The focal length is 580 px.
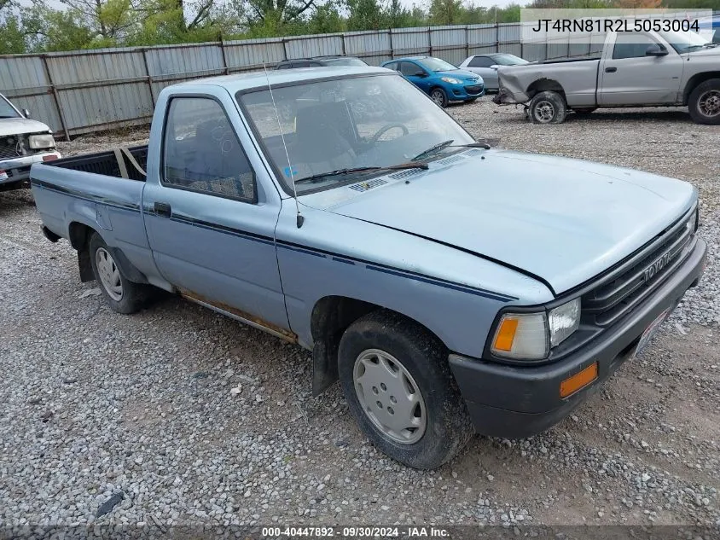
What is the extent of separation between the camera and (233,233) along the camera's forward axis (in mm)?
3271

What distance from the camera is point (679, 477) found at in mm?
2683

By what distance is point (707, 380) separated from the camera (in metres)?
3.36

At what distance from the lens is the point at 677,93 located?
1071 centimetres

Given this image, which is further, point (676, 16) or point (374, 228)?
point (676, 16)

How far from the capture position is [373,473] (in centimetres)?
293

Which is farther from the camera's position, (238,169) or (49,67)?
(49,67)

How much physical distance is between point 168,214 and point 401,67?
1514 centimetres

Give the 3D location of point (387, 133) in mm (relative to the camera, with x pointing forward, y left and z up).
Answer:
(3684, -175, 861)

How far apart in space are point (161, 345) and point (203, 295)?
86 cm

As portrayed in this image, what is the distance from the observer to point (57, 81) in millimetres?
16353

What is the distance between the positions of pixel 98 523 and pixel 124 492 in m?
0.20

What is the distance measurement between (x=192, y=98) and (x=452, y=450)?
2.62 metres

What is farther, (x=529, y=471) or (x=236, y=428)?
(x=236, y=428)

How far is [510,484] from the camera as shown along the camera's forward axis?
2768 mm

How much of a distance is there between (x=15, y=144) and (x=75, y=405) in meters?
7.03

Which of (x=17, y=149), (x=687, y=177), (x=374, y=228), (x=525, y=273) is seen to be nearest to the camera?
(x=525, y=273)

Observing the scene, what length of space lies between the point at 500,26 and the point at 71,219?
80.8ft

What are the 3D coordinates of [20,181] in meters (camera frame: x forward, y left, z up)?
(9.17, 5.33, 1.39)

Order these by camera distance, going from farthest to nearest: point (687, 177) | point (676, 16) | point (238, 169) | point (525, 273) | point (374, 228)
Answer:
point (676, 16) > point (687, 177) > point (238, 169) > point (374, 228) > point (525, 273)

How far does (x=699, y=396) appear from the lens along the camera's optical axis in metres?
3.23

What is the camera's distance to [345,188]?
10.3ft

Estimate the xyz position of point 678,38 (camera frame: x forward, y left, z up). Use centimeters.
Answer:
(1084, -591, 429)
